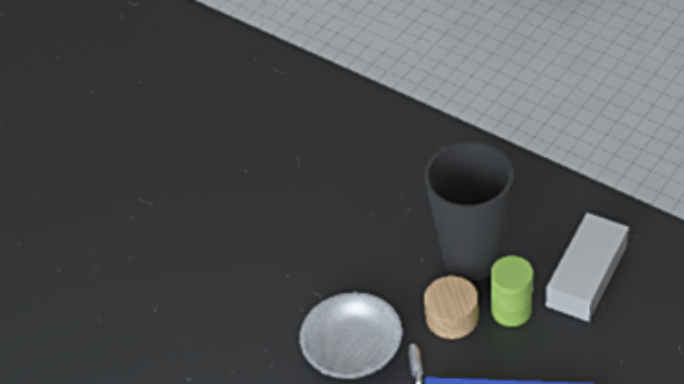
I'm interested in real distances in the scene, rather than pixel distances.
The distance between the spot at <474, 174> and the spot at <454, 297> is 10.9 cm.
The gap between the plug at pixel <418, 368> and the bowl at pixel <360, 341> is 1.2 cm.
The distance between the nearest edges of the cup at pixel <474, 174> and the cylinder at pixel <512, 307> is 1.9 cm.
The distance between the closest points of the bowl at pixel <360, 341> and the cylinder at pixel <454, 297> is 2.5 cm.
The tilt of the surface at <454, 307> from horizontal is 1 degree.
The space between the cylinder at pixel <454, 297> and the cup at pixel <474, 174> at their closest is 1.6 cm.
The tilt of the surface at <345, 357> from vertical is 89 degrees.
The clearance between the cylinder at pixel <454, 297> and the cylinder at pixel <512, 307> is 1.3 cm.
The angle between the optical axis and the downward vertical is 41 degrees.
